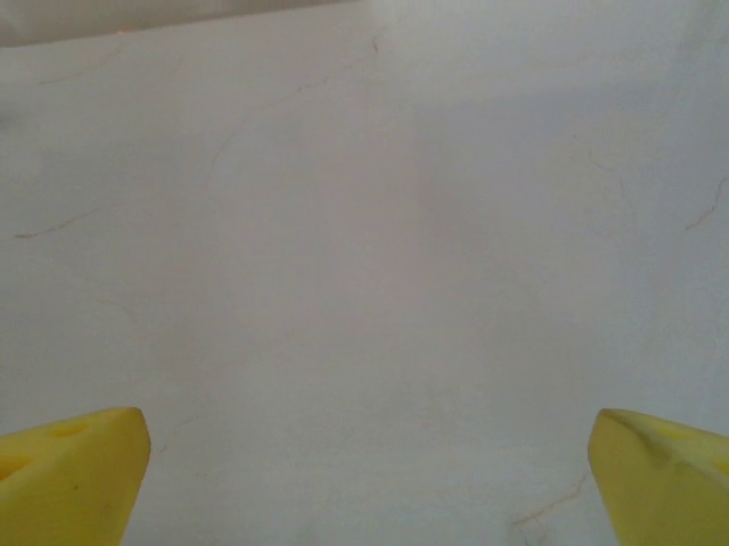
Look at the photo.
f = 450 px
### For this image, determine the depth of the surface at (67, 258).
Roughly 23.1 cm

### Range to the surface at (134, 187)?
Roughly 25.9 cm

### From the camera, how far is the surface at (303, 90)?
Roughly 29.6 cm

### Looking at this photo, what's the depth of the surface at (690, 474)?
Roughly 6.6 cm

